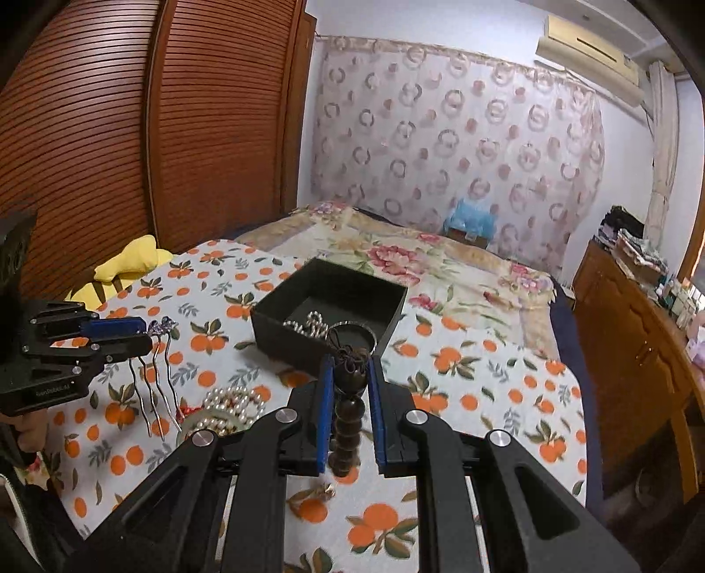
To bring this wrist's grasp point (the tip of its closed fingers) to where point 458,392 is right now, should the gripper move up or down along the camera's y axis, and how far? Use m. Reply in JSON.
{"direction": "down", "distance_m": 0.066}

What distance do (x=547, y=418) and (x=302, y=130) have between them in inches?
94.14

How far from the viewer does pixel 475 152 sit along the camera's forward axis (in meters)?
1.612

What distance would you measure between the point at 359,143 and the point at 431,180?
0.642 meters

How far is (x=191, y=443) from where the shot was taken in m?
0.060

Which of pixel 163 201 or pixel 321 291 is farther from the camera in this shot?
pixel 163 201

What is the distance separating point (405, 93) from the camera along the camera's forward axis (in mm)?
1565

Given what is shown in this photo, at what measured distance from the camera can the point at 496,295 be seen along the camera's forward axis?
3.268 feet

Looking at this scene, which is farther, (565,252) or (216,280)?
(565,252)

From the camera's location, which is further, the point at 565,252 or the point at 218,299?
the point at 565,252

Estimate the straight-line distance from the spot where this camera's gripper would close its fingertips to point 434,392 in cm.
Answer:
17.4

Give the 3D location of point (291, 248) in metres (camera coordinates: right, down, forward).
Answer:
(-0.233, -0.193, 1.037)

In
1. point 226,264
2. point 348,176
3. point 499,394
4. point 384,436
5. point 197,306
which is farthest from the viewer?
point 348,176

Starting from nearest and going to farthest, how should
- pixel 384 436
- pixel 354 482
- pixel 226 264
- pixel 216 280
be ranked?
pixel 384 436
pixel 354 482
pixel 216 280
pixel 226 264

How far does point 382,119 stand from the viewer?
1742 millimetres

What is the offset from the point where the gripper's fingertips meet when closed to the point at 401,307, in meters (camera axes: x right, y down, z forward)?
(0.054, -0.025, 0.168)

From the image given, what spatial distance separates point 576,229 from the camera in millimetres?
1474

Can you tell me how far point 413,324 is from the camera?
1.145ft

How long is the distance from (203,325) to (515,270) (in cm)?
136.5

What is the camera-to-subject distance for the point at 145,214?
719 millimetres

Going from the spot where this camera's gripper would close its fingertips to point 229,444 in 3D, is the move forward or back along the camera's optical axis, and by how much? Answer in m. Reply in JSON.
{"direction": "back", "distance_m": 0.060}

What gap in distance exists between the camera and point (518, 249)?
175.1 centimetres

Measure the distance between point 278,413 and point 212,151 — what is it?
110.7cm

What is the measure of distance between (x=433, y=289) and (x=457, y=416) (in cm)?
77.0

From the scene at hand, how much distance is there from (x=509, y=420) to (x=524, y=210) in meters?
1.934

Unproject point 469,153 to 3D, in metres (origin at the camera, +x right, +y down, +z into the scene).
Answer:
(0.853, -1.045, 1.634)

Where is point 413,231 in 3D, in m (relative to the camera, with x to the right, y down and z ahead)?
(0.333, -0.357, 1.410)
